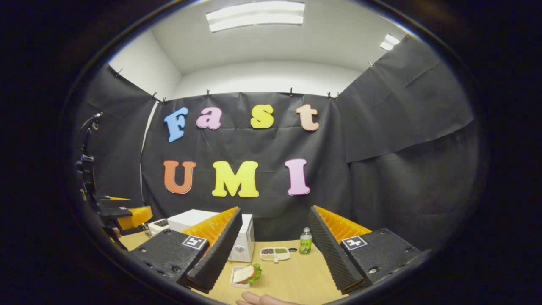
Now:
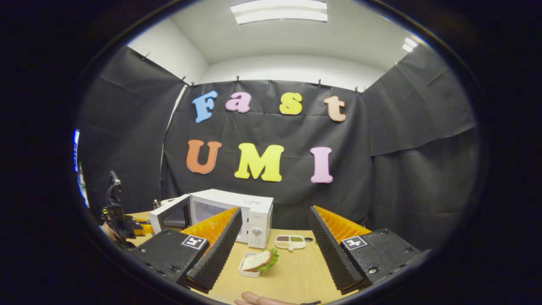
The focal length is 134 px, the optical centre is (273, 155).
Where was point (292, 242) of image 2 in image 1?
[277, 253]
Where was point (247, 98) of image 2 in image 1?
[218, 114]
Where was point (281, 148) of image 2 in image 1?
[255, 164]
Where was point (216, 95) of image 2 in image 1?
[186, 111]
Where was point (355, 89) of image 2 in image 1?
[328, 94]
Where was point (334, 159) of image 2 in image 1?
[309, 170]
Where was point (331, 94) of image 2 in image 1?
[303, 103]
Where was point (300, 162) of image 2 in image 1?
[275, 176]
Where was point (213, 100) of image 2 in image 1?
[184, 117]
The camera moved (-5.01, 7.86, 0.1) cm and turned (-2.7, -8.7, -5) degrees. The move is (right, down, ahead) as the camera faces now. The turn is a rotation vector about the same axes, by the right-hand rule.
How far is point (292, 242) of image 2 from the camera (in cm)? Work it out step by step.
Same point in image 1: (277, 253)
Lens distortion: too large to triangulate
Estimated depth ≈ 56.8 cm
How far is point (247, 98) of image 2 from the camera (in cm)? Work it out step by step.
Same point in image 1: (218, 114)
Lens distortion: too large to triangulate
Estimated depth ≈ 108.3 cm
